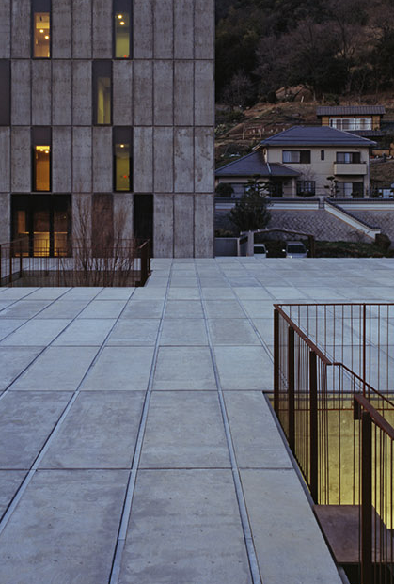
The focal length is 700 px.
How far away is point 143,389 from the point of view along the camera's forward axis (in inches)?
286

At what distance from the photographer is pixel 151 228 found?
29423mm

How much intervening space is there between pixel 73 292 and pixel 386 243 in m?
25.4

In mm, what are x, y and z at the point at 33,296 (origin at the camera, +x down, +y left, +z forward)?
(84, 3517, 14983)

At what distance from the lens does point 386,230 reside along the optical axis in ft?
139

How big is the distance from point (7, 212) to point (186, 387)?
23421mm

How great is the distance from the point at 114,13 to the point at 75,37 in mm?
1877

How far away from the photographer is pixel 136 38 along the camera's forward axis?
94.2 ft

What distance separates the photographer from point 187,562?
3726mm

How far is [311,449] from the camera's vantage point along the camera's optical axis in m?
5.11

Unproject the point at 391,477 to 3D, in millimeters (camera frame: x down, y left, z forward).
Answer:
(1112, -1175, 4259)

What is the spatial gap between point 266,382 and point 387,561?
342cm

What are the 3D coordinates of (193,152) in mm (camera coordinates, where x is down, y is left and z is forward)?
(-5867, 157, 29028)

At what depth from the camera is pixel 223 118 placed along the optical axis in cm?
7446

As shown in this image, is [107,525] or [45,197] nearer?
[107,525]

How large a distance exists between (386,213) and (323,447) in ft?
126

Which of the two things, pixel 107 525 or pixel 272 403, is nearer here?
pixel 107 525

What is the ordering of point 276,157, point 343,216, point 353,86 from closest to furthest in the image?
1. point 343,216
2. point 276,157
3. point 353,86

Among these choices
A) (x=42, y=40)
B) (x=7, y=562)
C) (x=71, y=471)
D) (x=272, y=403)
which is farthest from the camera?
(x=42, y=40)

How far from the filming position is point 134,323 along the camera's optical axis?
11.6 meters

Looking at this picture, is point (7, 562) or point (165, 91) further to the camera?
point (165, 91)

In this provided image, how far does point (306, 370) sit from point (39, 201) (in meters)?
23.9

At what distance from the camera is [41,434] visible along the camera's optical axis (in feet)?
19.1
